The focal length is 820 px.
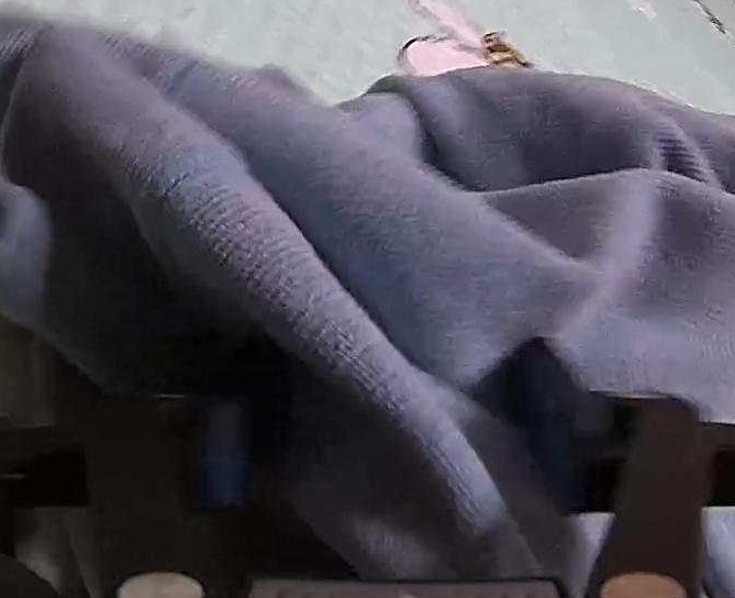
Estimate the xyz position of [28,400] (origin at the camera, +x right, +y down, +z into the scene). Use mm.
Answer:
(-74, 24, 170)

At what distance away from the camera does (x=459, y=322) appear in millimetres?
133

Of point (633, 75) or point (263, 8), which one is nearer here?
point (263, 8)

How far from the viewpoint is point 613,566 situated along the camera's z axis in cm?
6.6

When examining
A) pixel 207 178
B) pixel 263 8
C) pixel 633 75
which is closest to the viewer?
pixel 207 178

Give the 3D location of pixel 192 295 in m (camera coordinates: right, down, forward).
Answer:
(-0.027, 0.000, 0.128)

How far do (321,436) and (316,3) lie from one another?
0.976 ft

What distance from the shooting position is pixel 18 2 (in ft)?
0.80

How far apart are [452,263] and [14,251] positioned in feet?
0.25

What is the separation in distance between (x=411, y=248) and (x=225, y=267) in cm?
3.3

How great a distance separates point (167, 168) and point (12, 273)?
0.125 feet

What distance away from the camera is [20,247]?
0.13 meters

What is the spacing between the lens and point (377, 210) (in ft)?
0.45

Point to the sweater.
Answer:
(513, 213)

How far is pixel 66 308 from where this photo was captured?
13.6 centimetres

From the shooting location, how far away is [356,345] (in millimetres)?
115

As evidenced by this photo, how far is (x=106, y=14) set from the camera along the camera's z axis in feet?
0.88
